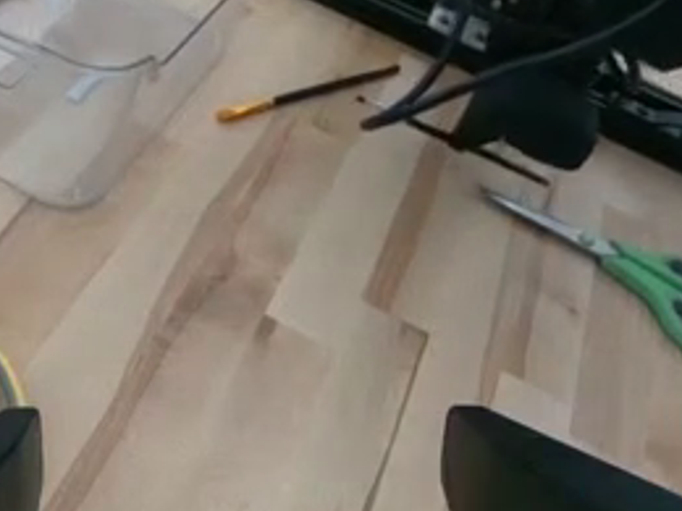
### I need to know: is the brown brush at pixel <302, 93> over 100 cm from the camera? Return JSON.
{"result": false}

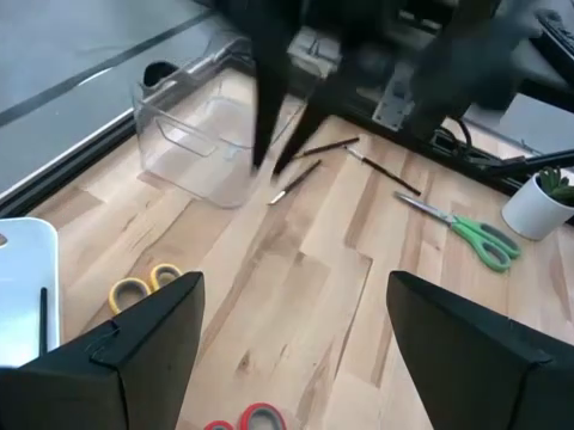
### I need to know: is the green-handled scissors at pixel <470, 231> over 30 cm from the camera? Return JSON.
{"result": true}

